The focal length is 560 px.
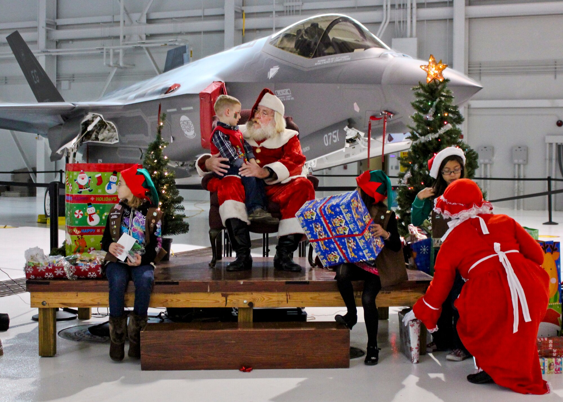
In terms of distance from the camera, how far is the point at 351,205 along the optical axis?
127 inches

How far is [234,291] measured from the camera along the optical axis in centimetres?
331

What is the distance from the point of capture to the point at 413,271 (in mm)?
3852

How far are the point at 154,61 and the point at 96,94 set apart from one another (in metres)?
2.68

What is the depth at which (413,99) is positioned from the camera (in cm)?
681

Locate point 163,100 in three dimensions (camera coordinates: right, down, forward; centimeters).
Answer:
(-178, -152, 842)

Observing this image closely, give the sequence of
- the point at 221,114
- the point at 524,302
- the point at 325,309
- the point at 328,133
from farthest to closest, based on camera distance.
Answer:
the point at 328,133 > the point at 325,309 > the point at 221,114 > the point at 524,302

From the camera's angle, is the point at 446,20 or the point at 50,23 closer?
the point at 446,20

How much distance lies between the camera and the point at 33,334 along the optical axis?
386cm

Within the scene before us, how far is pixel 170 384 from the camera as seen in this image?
9.41 feet

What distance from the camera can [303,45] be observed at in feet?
24.0

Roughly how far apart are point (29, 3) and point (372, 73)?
17374mm

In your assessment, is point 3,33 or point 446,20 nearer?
point 446,20

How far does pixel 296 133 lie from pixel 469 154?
1390mm

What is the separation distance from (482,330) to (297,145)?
1.88 m

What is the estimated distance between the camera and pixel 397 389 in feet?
9.32

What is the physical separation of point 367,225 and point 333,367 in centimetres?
83

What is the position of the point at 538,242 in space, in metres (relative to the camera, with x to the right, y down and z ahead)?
(1.57, 0.25, 3.40)

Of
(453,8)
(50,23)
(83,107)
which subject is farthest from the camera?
(50,23)

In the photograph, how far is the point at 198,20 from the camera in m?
17.9

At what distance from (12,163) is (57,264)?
64.2ft

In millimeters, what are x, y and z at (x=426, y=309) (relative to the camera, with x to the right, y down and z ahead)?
(790, 587, 3020)

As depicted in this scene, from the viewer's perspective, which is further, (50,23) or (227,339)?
(50,23)
